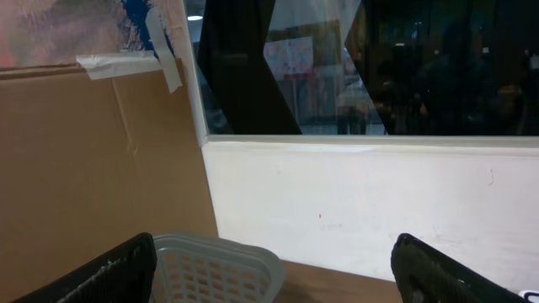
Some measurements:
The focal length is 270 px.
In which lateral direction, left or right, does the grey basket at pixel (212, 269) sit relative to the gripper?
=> Left.
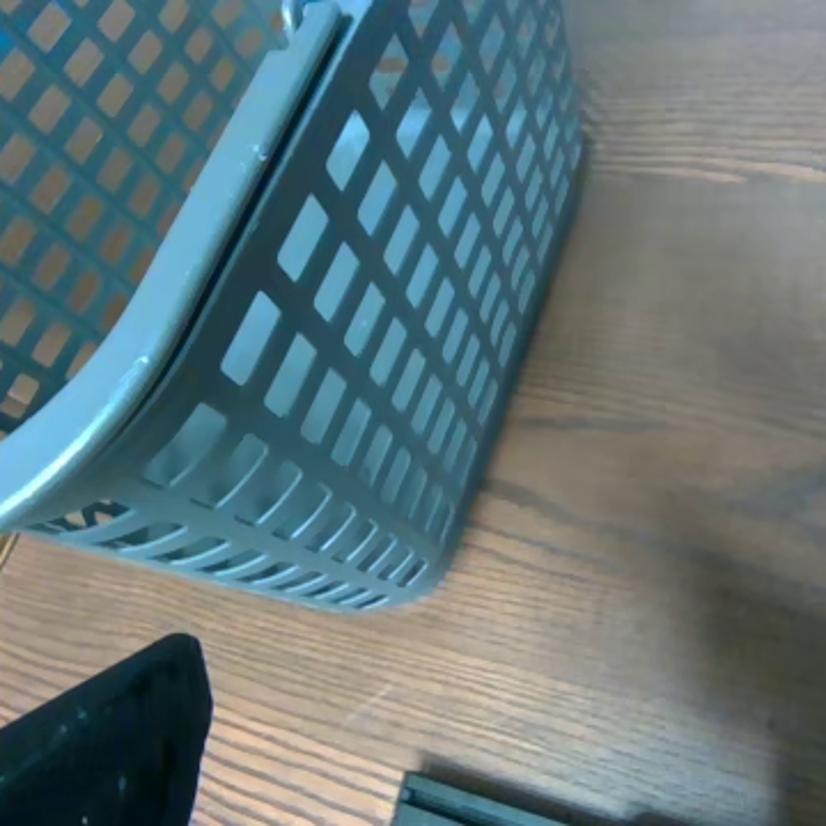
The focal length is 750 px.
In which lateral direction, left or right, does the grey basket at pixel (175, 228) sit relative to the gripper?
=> Left.
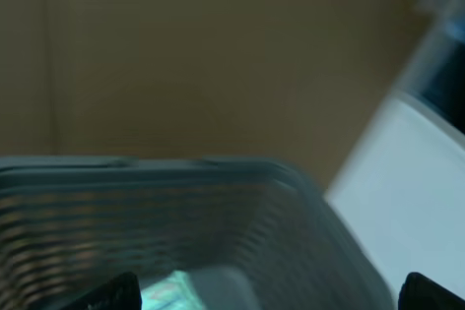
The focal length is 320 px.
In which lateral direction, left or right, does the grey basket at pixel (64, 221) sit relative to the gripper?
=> Left.
